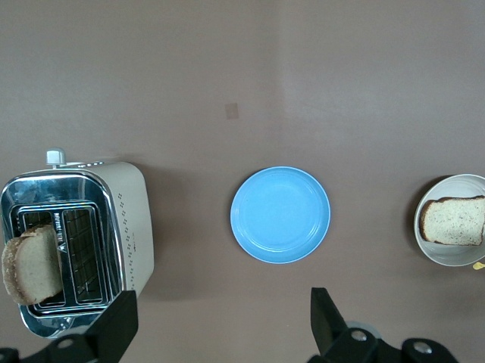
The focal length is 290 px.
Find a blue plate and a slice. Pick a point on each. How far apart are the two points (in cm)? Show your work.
Blue plate: at (280, 209), depth ≈ 59.3 cm
Slice: at (450, 221), depth ≈ 60.5 cm
Gap in the image plane ≈ 35.6 cm
Depth gap = 60.5 - 59.3 = 1.2 cm
Total distance = √(gap in the image plane² + depth gap²) = √(35.6² + 1.2²) = 35.6 cm
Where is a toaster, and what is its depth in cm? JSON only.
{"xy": [93, 202], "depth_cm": 39.8}
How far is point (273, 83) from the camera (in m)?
0.563
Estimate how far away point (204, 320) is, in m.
0.629
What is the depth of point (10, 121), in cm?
54.7
